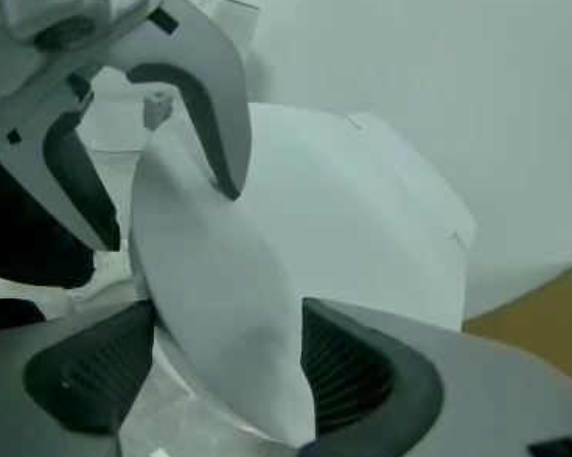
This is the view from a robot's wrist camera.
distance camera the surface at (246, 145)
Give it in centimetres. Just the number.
11.5
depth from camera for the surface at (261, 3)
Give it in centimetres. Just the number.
68.7
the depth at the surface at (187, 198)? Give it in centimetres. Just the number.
12.7
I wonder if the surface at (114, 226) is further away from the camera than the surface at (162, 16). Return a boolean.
True
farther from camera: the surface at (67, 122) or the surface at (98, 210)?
surface at (98, 210)
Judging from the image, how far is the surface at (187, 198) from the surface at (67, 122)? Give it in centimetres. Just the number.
7.5
